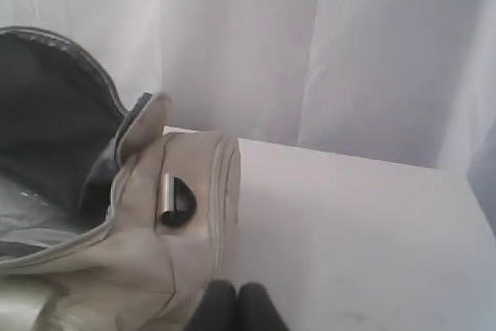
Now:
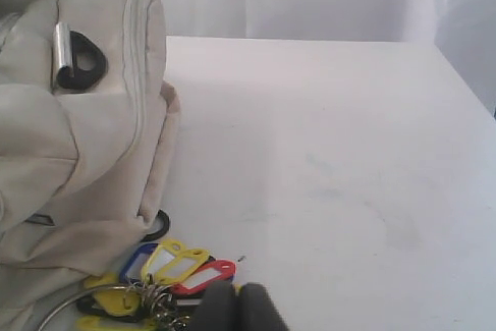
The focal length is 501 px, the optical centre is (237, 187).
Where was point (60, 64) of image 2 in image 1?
[165, 208]
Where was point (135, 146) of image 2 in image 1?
[211, 279]
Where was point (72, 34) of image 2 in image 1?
[175, 180]
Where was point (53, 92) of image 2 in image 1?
[155, 228]
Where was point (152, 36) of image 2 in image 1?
[231, 181]
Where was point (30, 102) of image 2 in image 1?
[148, 251]
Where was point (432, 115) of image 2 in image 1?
[453, 252]
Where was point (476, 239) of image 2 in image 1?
out of view
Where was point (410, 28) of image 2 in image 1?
[446, 155]
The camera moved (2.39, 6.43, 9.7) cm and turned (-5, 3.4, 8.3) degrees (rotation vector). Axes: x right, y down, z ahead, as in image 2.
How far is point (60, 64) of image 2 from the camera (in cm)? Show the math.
Match in image 1: (165, 208)
Lens distortion: small
Corrected for the turn = (165, 208) rotated by (5, -3.4, -8.3) degrees = (135, 177)
Parallax in y = 177 - 64 = 113 px
Pixels from centre = 177 - 187 = -10 px
Depth = (focal length × move down - pixels from centre × move ahead) / parallax = (501 × 6.43 - (-10) × 9.7) / 113 = (3221.43 - (-97)) / 113 = 3318.43 / 113 = 29.4 cm
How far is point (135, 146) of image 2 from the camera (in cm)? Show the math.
Match in image 1: (211, 279)
Lens distortion: small
Corrected for the turn = (211, 279) rotated by (5, -3.4, -8.3) degrees = (192, 240)
Parallax in y = 240 - 146 = 94 px
Pixels from centre = 240 - 187 = 53 px
Depth = (focal length × move down - pixels from centre × move ahead) / parallax = (501 × 6.43 - 53 × 9.7) / 94 = (3221.43 - 514.1) / 94 = 2707.33 / 94 = 28.8 cm
